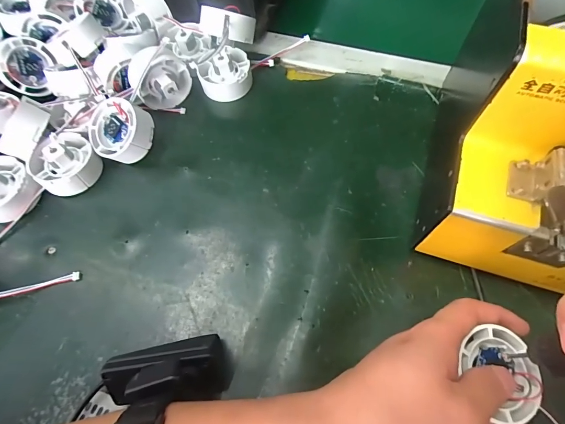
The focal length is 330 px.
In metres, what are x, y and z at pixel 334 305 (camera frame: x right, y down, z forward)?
(0.038, 0.069, 0.247)

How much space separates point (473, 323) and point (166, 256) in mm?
226

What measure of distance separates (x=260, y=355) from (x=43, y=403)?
0.500ft

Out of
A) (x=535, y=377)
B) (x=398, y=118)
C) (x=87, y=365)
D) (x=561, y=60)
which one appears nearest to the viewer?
(x=561, y=60)

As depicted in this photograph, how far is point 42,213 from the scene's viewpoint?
302mm

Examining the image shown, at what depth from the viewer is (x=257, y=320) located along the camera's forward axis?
0.821ft

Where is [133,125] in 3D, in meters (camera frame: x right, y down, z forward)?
(-0.131, -0.076, 0.294)

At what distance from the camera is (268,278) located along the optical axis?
263 mm

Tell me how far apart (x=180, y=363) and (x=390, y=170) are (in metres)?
0.23

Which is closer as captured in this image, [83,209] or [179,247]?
[179,247]

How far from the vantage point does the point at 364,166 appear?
0.990ft

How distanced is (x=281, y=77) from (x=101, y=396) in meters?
0.33

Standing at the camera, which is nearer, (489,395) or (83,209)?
(489,395)

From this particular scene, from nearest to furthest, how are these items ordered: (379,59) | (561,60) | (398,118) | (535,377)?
(561,60) < (535,377) < (398,118) < (379,59)

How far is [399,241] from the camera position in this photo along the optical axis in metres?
0.28

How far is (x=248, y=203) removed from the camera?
0.29 meters

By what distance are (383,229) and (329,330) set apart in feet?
0.31

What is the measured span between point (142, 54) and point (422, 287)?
32.6 cm

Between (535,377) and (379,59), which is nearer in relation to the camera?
(535,377)

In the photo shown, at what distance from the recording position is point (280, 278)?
26.1cm

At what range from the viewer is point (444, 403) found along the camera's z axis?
0.15 metres

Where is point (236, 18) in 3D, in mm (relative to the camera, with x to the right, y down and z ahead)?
(-44, -184, 318)

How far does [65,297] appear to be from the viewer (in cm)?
26.2
